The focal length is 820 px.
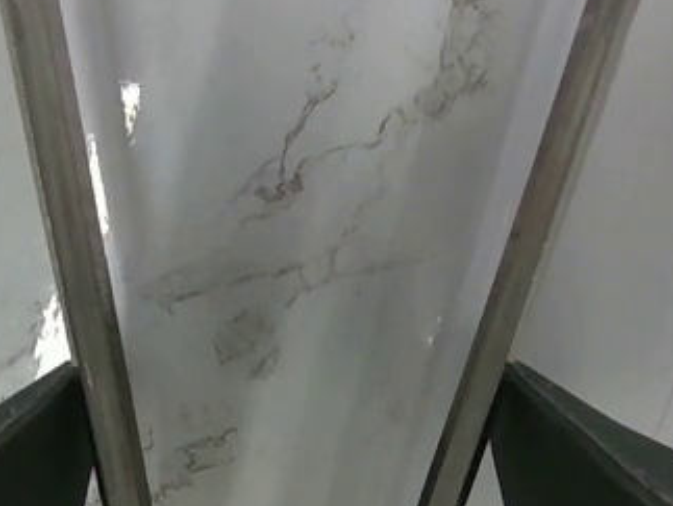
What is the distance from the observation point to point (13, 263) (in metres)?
0.150

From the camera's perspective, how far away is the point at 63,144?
147 mm

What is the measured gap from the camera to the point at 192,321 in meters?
0.151

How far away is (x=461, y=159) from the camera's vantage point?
148mm

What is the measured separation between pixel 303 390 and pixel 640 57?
85mm

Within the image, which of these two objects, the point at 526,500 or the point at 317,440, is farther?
the point at 317,440

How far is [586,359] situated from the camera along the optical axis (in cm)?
15.3

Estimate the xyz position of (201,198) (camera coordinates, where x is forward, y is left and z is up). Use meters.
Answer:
(0.149, 0.025, 0.010)

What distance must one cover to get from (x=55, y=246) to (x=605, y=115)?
4.05 inches

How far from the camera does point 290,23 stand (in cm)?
14.5

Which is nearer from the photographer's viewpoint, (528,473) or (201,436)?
(528,473)

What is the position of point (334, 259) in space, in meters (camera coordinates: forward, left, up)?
(0.150, 0.000, -0.001)

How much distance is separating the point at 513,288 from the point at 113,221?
2.94 inches

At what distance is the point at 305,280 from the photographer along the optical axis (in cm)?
15.1

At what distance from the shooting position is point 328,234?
5.90 inches

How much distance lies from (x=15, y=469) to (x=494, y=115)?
0.098 meters

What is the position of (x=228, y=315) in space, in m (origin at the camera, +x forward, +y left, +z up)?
(0.151, 0.020, -0.012)

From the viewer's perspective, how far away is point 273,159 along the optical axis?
14.8cm

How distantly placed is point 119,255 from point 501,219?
7.0cm

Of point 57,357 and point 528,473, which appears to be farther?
point 57,357

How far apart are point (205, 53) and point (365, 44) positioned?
0.094 feet
